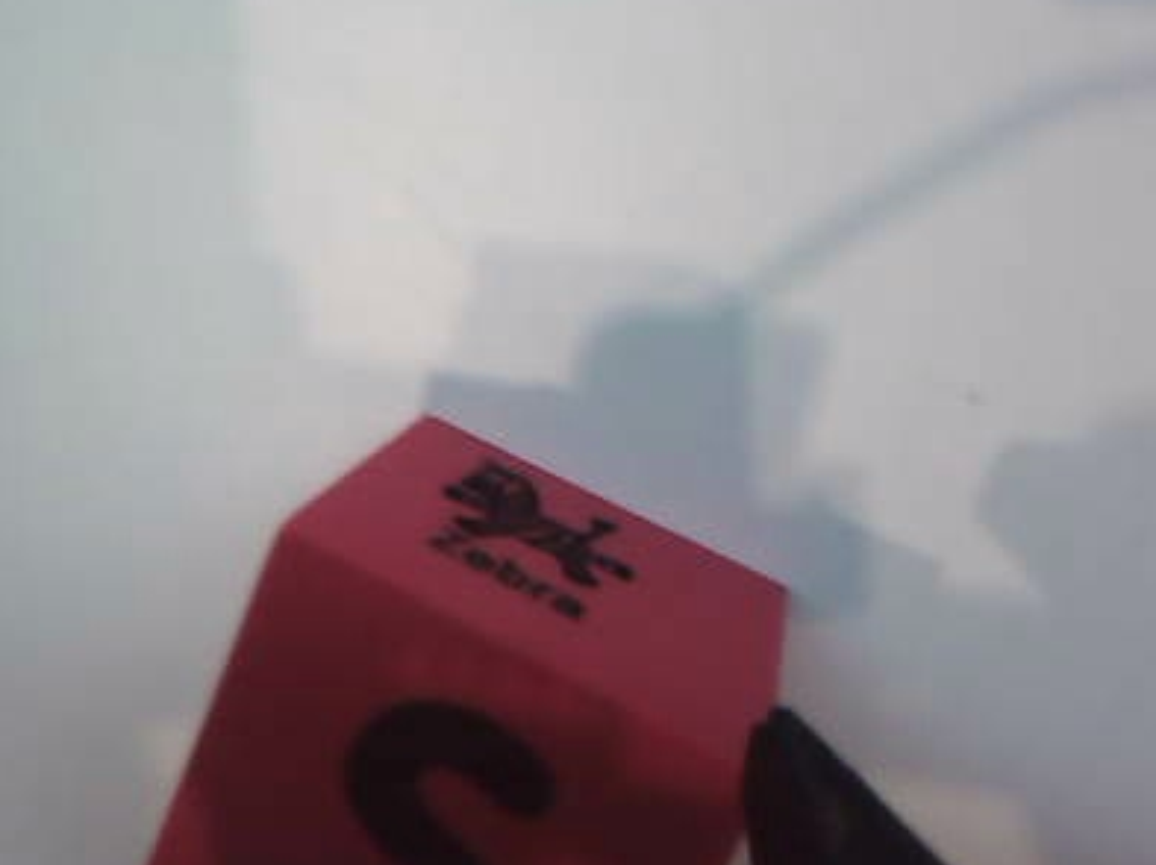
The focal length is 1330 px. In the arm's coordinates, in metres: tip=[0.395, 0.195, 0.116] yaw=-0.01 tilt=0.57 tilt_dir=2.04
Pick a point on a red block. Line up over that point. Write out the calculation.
Red block: pixel (495, 689)
Spot straight below the gripper: (390, 614)
Gap right in the image ≈ 0.010 m
Gap up in the image ≈ -0.006 m
Image right, in the arm's axes = (cos(yaw), sin(yaw)) = (cos(-0.01), sin(-0.01)) = (1.000, -0.010)
Image up, in the arm's axes = (-sin(yaw), cos(yaw)) = (0.010, 1.000)
Move = gap right * image right + gap up * image up = 0.010 * (1.000, -0.010) + (-0.006) * (0.010, 1.000) = (0.010, -0.006) m
Target = tip + move = (0.395, 0.195) + (0.010, -0.006) = (0.405, 0.189) m
Length of the move = sqrt(0.010^2 + (-0.006)^2) = 0.012 m
Lined up before moving (within 0.02 m)? 0.012 < 0.02, so yes
